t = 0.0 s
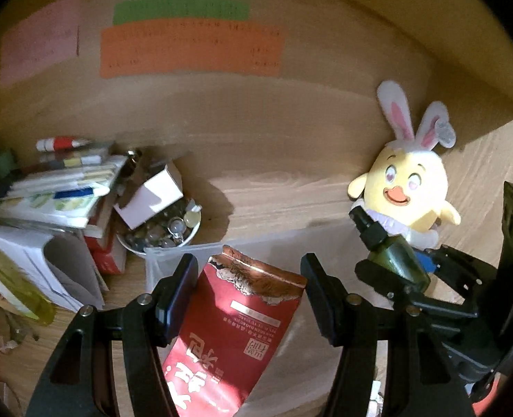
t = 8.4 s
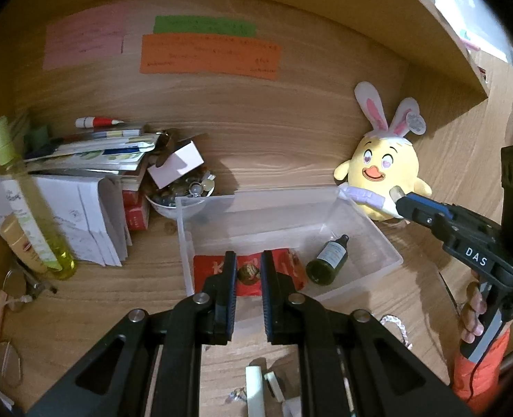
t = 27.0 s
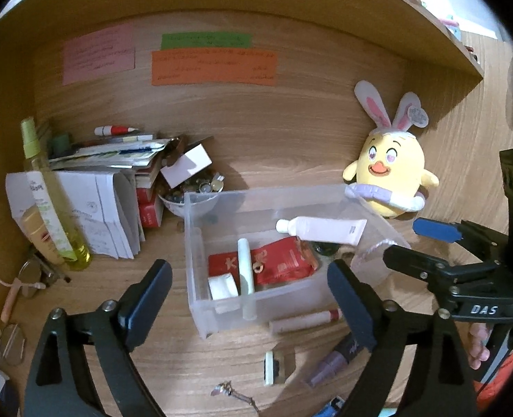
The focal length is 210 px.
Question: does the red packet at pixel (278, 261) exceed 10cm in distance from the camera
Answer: yes

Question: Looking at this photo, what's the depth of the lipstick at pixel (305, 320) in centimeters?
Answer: roughly 20.2cm

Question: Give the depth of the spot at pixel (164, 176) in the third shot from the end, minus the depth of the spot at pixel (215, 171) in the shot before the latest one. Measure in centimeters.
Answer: -18.0cm

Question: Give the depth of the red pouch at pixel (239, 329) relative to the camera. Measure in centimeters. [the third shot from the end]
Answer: roughly 9.0cm

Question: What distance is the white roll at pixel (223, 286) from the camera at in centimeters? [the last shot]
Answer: roughly 20.0cm

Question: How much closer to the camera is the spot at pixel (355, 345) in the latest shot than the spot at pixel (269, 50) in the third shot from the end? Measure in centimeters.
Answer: 2.6cm

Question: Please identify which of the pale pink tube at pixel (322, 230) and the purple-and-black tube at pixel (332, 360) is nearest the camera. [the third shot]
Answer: the purple-and-black tube

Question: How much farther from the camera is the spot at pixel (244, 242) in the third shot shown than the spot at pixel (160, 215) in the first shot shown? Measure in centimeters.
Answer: 4.5cm

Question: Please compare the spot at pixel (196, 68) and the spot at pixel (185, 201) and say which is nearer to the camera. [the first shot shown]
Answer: the spot at pixel (196, 68)

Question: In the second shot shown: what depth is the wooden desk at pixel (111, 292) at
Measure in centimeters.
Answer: roughly 20.3cm

